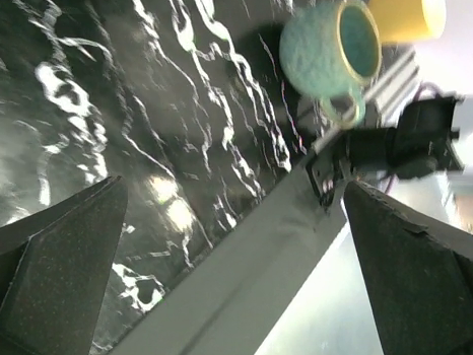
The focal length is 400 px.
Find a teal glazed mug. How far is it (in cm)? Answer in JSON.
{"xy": [331, 46], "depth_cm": 39.9}
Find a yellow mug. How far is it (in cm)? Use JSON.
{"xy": [409, 13], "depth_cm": 53.7}
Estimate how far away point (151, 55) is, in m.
0.34
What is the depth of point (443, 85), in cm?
74.7
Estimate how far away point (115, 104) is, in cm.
31.3
